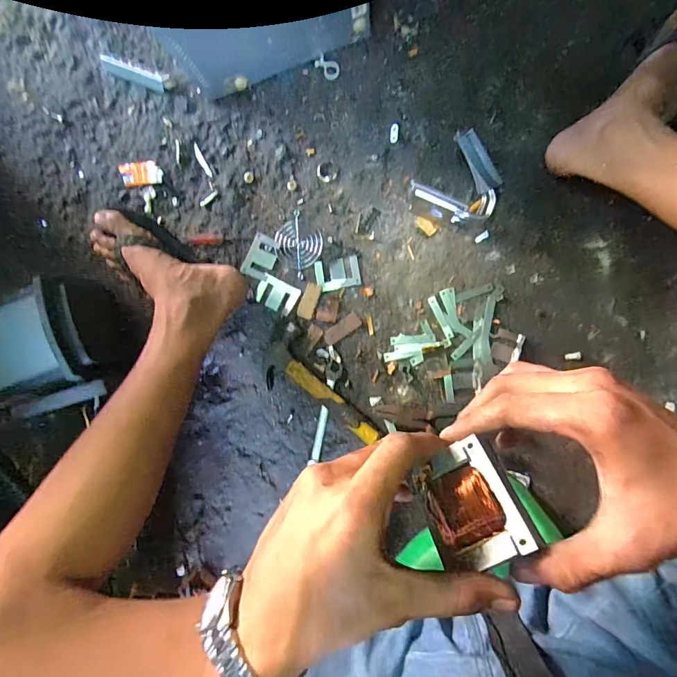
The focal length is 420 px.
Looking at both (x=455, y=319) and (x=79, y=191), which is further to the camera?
(x=79, y=191)

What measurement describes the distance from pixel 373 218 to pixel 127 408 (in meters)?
0.419

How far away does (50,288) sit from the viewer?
0.526 metres

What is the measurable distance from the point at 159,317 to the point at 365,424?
1.037 feet

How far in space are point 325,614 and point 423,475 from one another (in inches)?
3.53

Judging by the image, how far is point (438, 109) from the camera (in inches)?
24.64

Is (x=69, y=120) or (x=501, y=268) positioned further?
(x=69, y=120)

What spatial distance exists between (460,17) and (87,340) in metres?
0.695

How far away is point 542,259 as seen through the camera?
23.87 inches

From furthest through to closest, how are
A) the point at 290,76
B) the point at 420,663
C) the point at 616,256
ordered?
the point at 290,76 → the point at 616,256 → the point at 420,663

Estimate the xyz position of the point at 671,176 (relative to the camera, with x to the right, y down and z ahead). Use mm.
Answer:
(346, -168, 439)

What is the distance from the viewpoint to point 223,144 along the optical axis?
66.6 cm

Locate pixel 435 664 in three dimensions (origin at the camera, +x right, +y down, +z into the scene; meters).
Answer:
(0.079, 0.267, 0.346)

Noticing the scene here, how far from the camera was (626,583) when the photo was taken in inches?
13.08

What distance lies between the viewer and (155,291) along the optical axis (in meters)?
0.566

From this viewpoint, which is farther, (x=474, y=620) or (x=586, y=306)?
(x=586, y=306)

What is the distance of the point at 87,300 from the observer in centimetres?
57.3

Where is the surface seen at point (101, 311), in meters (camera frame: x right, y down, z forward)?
(-0.333, -0.038, 0.594)

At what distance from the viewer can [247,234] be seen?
25.67 inches

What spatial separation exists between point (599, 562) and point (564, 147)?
0.530 meters

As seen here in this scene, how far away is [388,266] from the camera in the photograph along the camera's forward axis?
0.626 m

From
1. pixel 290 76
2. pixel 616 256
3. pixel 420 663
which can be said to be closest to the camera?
pixel 420 663

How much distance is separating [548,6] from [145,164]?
63.5 centimetres
